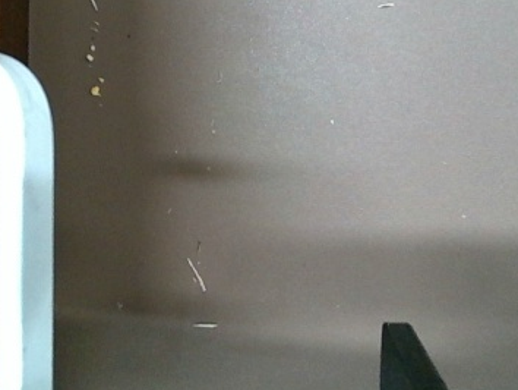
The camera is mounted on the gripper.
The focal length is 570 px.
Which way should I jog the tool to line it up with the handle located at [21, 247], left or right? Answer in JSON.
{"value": "left"}
